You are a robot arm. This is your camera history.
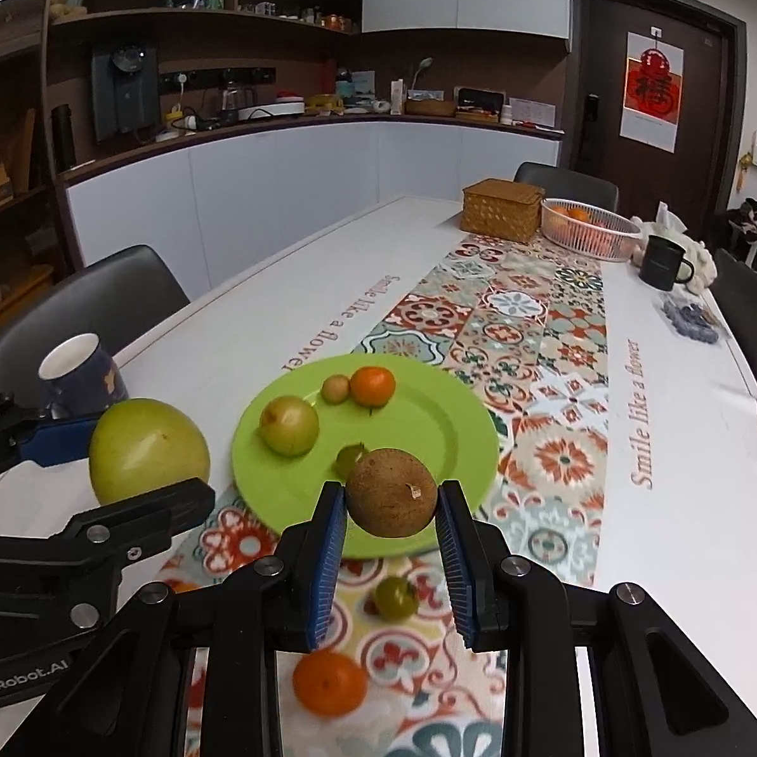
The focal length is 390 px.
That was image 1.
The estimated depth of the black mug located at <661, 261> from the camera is 62.3 cm.
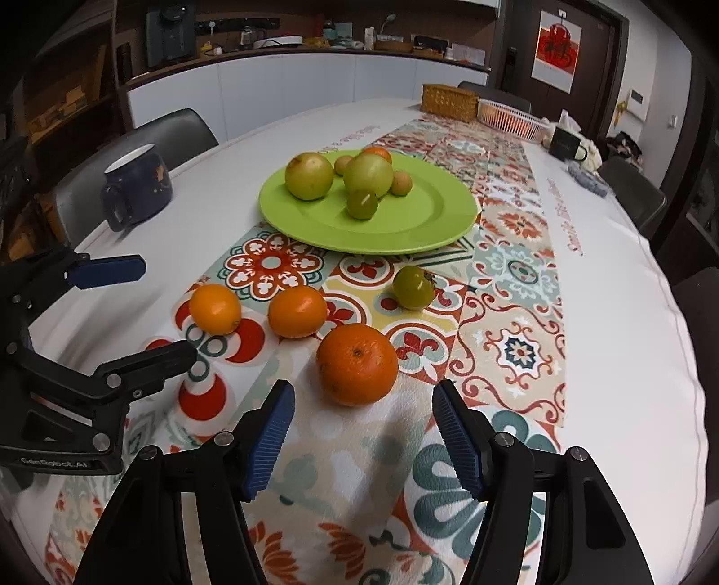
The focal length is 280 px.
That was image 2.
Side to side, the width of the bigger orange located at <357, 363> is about 3.8 cm.
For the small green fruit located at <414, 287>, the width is 2.8 cm.
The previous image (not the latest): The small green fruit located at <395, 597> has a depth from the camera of 21.2 cm.
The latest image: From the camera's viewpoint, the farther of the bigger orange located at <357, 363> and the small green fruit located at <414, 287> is the small green fruit.
